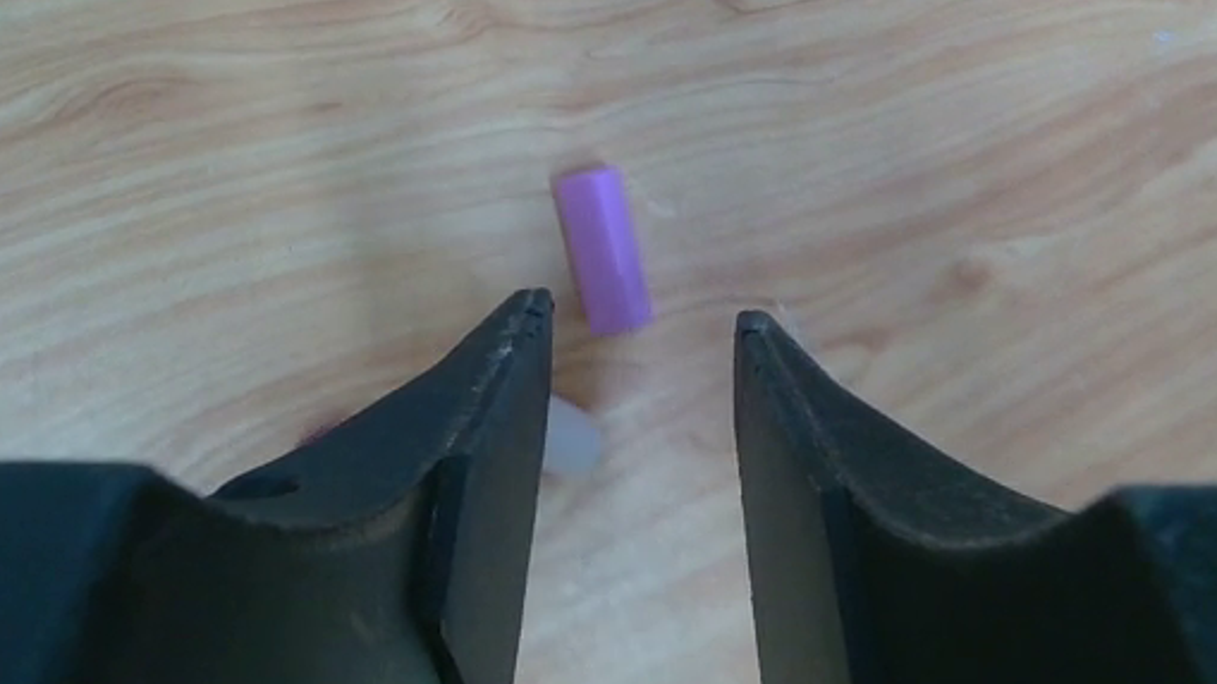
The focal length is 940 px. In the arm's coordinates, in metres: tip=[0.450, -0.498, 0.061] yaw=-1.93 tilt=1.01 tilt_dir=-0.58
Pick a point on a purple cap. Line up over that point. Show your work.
Purple cap: at (603, 247)
Spot straight below the gripper: (586, 318)
Offset right in the picture ≈ 0.002 m
Offset up in the picture ≈ 0.014 m
Picture right, in the arm's axes = (cos(yaw), sin(yaw)) = (cos(-1.93), sin(-1.93)) = (-0.352, -0.936)
Picture up, in the arm's axes = (-sin(yaw), cos(yaw)) = (0.936, -0.352)
Move = offset right × picture right + offset up × picture up = 0.002 × (-0.352, -0.936) + 0.014 × (0.936, -0.352) = (0.012, -0.007) m
Target = tip + move = (0.450, -0.498) + (0.012, -0.007) = (0.462, -0.505) m
Distance to move = √(0.012² + (-0.007)²) = 0.014 m
Lined up before moving (within 0.02 m)? 0.014 < 0.02, so yes
